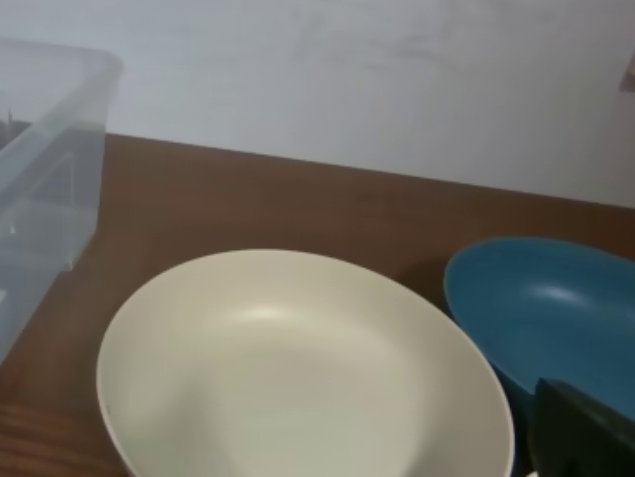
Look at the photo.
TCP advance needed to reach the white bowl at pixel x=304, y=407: 17.0 cm
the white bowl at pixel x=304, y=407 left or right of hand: Right
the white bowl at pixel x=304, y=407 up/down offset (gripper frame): 16.2 cm down
